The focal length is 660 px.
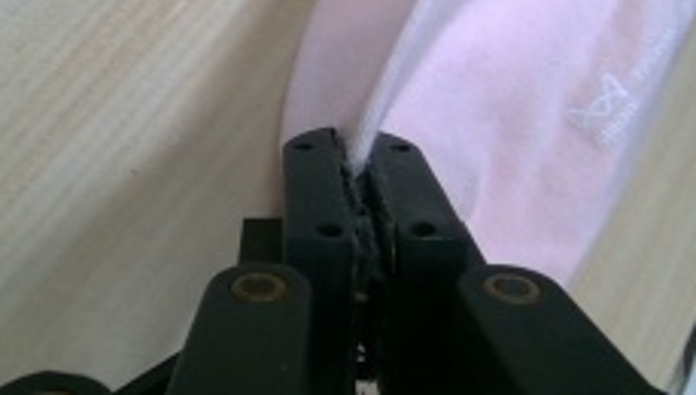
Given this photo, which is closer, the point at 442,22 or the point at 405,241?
the point at 405,241

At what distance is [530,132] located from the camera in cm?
12.9

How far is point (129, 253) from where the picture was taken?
0.112 metres

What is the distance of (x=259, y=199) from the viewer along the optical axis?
0.408 ft

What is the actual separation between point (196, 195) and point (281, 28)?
3.5cm

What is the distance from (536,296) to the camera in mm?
73

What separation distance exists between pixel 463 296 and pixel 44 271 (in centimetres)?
7.1

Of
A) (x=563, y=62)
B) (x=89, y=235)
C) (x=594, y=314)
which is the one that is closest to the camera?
(x=89, y=235)

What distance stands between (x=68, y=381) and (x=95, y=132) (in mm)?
60

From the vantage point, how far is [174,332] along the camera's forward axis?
4.57 inches

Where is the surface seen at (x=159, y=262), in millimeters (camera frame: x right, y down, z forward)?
(-33, 11, 115)

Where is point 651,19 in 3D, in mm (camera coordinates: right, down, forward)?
(62, -37, 138)

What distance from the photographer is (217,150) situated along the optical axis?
0.394 feet

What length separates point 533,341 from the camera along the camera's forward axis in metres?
0.066

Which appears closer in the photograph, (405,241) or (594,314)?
(405,241)

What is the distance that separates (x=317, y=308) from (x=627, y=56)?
3.65 inches

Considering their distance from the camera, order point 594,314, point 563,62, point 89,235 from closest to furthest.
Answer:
point 89,235 → point 563,62 → point 594,314

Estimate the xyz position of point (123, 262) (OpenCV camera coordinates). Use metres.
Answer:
(-0.039, 0.011, 0.112)

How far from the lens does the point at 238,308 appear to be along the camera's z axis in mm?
68

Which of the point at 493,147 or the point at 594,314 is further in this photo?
the point at 594,314

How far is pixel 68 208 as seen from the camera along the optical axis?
10.8 cm

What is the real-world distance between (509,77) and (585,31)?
0.86 inches
